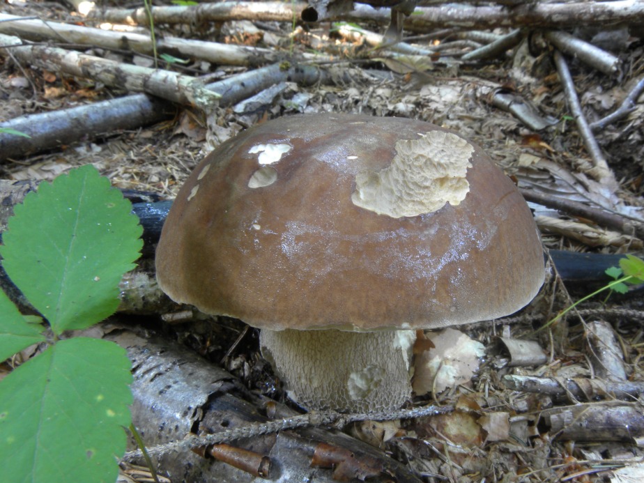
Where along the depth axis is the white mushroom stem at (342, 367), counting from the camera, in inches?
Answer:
7.6 in
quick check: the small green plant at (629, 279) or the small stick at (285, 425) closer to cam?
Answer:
the small stick
